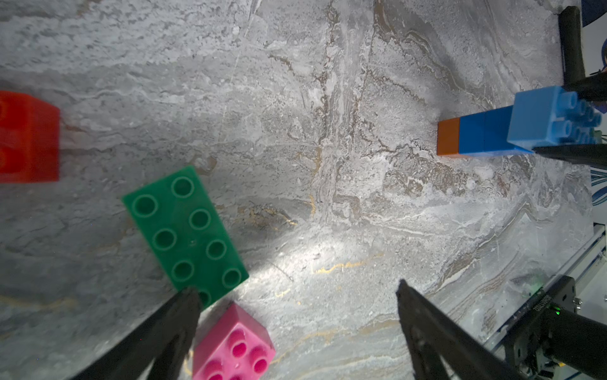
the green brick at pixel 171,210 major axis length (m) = 0.062
